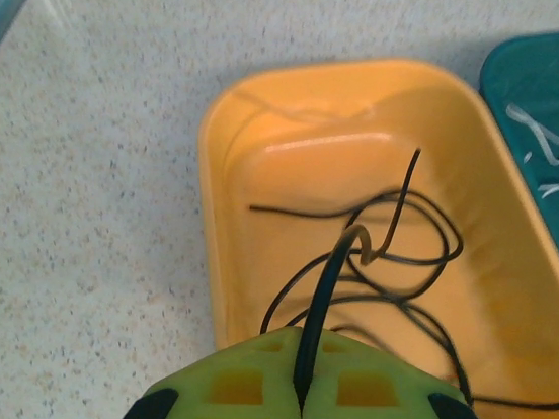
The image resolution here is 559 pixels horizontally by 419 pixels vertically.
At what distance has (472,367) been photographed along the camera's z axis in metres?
0.217

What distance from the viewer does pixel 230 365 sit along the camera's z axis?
72mm

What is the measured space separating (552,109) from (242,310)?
277mm

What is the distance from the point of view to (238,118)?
23.6cm

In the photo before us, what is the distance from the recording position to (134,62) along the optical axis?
317mm

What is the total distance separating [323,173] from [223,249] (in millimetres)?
104

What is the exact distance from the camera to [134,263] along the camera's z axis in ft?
0.810

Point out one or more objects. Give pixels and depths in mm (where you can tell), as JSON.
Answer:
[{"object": "yellow bin", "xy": [226, 145], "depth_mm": 233}, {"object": "black cable", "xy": [411, 261]}]

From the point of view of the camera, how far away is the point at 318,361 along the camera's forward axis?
73 millimetres

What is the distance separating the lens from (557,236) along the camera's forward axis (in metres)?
0.185

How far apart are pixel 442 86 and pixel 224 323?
7.27 inches

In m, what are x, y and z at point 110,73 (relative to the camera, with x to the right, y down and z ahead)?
(-0.132, -0.107, 0.312)

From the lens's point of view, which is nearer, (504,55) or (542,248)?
(542,248)

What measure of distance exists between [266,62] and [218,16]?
2.67 inches

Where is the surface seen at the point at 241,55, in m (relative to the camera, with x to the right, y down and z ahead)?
(-0.031, -0.126, 0.322)

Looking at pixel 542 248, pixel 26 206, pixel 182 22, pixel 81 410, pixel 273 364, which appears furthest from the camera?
pixel 182 22

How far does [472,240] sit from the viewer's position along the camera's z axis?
0.779 feet

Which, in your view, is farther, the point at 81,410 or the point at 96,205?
the point at 96,205
